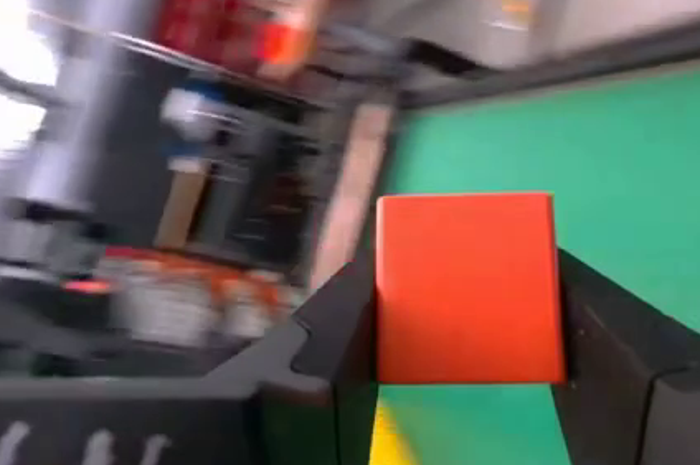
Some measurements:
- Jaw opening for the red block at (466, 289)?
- The red block at (466, 289) is roughly 2.9 centimetres across.
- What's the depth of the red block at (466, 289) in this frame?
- The estimated depth of the red block at (466, 289) from the camera is 8.3 centimetres.
